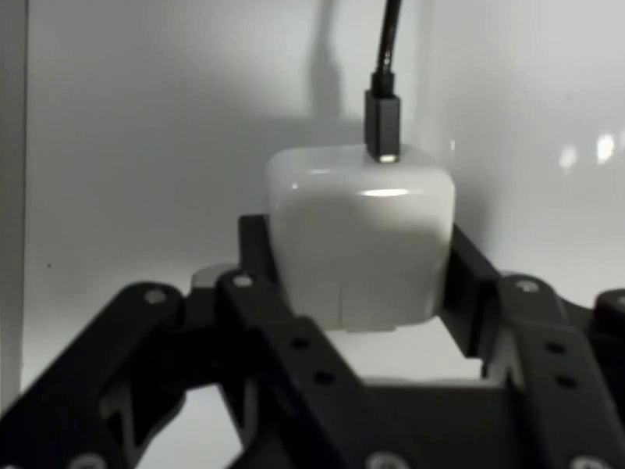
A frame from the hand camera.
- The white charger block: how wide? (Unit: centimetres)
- 4.7 cm
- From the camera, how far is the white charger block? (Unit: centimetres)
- 14.5 cm
